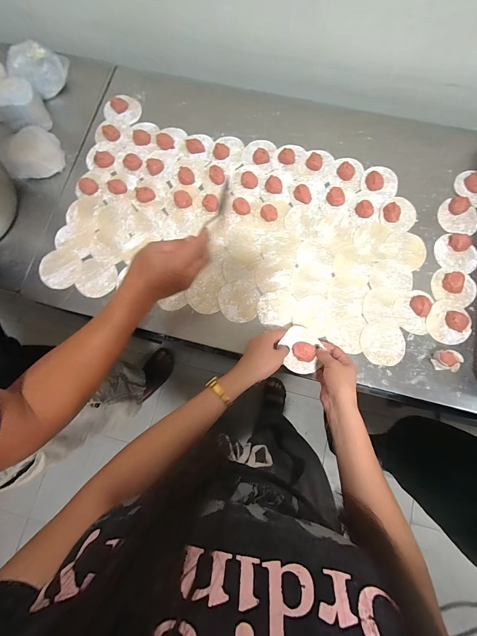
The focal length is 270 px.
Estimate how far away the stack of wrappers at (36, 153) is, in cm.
58.0
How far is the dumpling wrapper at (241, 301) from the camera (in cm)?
53.4
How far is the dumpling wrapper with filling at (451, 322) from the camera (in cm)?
51.2
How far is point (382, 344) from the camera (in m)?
0.511
